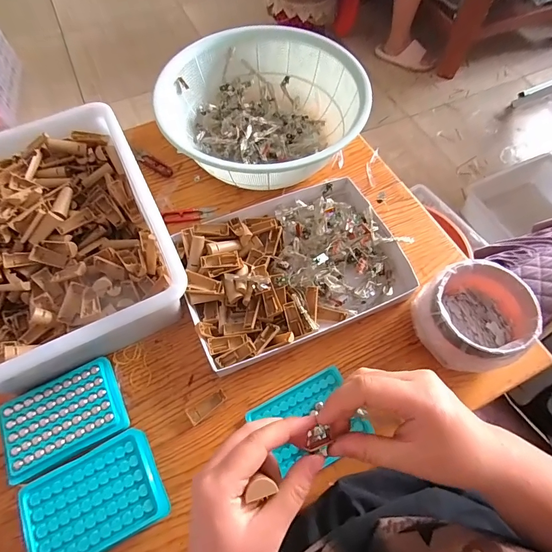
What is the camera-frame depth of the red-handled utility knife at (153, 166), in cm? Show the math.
Edge pixels: (134, 153), (172, 174)
Real span across the view ≈ 7.8 cm
Span in the image = √((172 - 134)² + (174 - 153)²) = 43 px
Focal length ≈ 350 px
Distance = focal length × real span / span in the image = 350 × 7.8 / 43 = 63.5 cm
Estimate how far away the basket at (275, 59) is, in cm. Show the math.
Edge pixels: (152, 108), (371, 108)
Real span across the view ≈ 37.1 cm
Span in the image = 371 - 152 = 219 px
Distance = focal length × real span / span in the image = 350 × 37.1 / 219 = 59.3 cm
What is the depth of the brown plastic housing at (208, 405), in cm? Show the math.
Edge pixels: (188, 419), (225, 395)
Real span across the view ≈ 5.5 cm
Span in the image = √((225 - 188)² + (419 - 395)²) = 44 px
Distance = focal length × real span / span in the image = 350 × 5.5 / 44 = 43.8 cm
